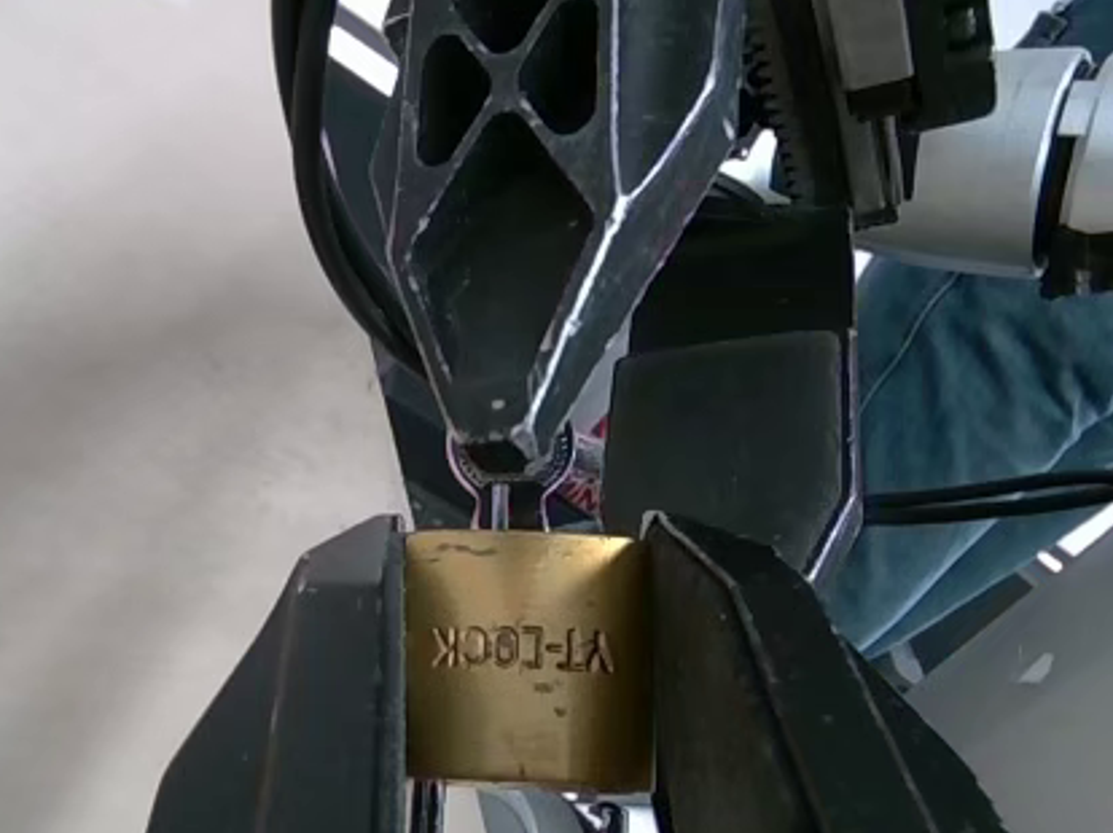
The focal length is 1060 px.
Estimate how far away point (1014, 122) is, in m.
0.282
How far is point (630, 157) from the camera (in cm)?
7.6
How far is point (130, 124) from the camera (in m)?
0.433
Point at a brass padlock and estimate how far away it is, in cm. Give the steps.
Pixel: (525, 622)
Edge pixels: (528, 533), (528, 783)
Size in the image = 783 - 533 = 250 px
Physical size ~ 2.2 cm
Distance from the camera = focal length * physical size / size in the image = 1060 * 2.2 / 250 = 9.3 cm
